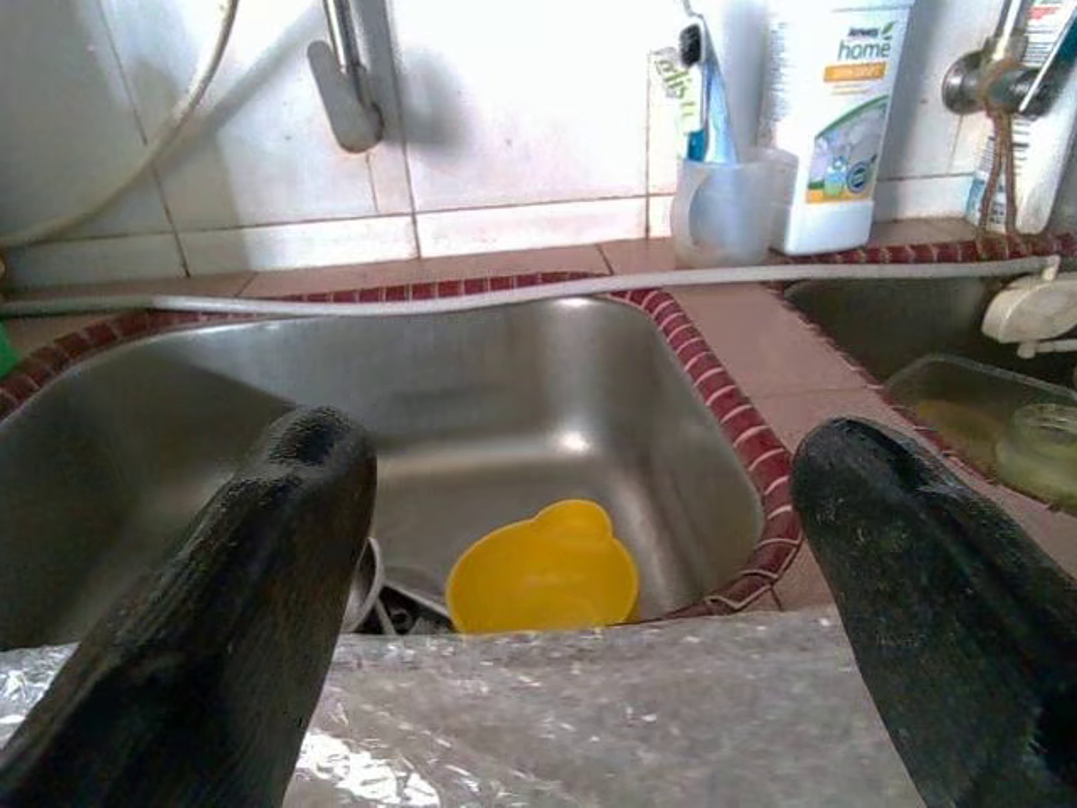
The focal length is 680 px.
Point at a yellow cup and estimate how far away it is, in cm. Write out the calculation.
Position in the image: (542, 569)
Opposite edges: (450, 570), (633, 560)
Apparent size = sqrt((633 - 450)^2 + (570 - 560)^2) = 183 px
Real size ≈ 10.5 cm
Depth = focal length * real size / apparent size = 680 * 10.5 / 183 = 39.0 cm
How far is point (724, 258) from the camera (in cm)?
46.7
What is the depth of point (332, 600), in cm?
8.6
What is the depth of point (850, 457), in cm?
9.0
